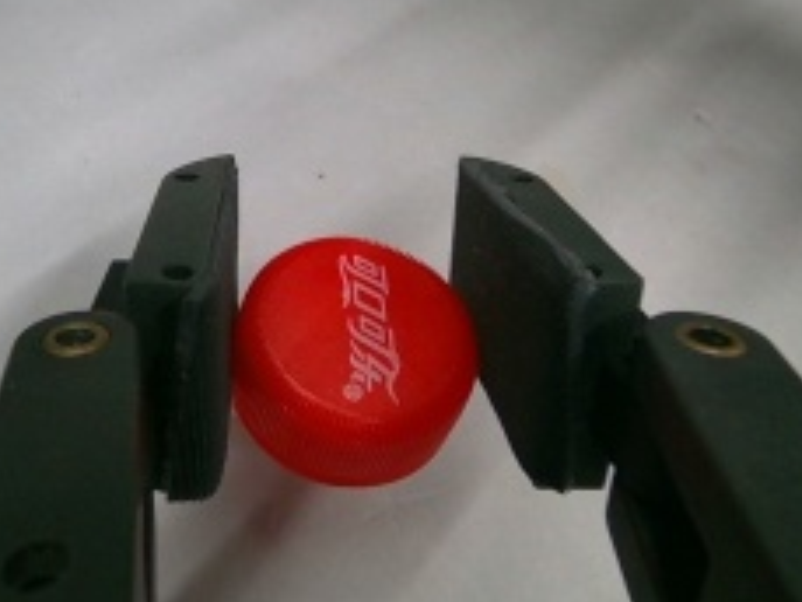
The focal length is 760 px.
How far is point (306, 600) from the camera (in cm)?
10.5
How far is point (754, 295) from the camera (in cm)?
15.4
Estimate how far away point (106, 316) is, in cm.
7.6
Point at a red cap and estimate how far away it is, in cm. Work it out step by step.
Pixel: (351, 362)
Opposite edges: (355, 239), (355, 484)
Size in the image = 484 - 239 = 245 px
Actual size ≈ 2.9 cm
Distance from the camera = focal length · actual size / size in the image = 760 · 2.9 / 245 = 9.0 cm
